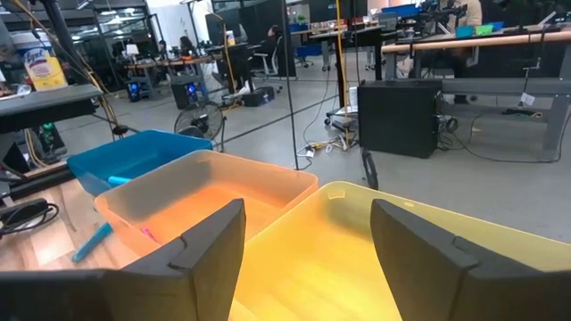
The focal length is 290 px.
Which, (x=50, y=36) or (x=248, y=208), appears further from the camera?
(x=50, y=36)

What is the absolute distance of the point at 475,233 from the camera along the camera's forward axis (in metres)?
0.250

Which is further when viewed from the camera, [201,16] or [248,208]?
[201,16]

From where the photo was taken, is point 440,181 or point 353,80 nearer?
point 440,181

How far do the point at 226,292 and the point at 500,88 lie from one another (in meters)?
2.630

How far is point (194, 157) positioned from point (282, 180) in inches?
6.85

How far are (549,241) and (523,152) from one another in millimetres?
2565

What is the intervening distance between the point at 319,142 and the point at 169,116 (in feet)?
9.712

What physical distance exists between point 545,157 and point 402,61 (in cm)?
138.6

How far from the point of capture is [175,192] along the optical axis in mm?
474

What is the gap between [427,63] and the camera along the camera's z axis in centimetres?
257.7

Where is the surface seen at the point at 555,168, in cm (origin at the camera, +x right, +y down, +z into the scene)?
(183.9, 4.4, 192.6)

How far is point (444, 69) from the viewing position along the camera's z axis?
2503mm

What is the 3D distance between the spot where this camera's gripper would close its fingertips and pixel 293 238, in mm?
210

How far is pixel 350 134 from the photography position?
286.3 centimetres

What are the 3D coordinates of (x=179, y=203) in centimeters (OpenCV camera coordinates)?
(-16.9, 6.8, 47.5)

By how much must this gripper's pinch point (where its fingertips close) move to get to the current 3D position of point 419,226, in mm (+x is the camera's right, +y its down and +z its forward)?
(28, -1, -28)

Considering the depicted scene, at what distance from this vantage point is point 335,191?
33.8 cm

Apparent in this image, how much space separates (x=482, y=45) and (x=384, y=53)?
0.807 m

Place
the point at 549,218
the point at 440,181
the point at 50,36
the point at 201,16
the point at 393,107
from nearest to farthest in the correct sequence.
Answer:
1. the point at 50,36
2. the point at 549,218
3. the point at 440,181
4. the point at 393,107
5. the point at 201,16

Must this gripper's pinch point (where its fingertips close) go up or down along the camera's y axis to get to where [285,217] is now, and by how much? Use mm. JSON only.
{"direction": "down", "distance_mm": 36}

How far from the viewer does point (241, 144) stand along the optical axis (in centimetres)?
337.4

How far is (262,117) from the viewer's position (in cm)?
426.9

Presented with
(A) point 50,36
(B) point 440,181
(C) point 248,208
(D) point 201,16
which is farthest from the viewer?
(D) point 201,16

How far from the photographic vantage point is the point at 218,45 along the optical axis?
5006 millimetres

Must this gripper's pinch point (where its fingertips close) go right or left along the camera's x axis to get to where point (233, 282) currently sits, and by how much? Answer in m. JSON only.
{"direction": "left", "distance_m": 0.025}

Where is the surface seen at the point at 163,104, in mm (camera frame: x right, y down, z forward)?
(-2347, -1141, 5699)
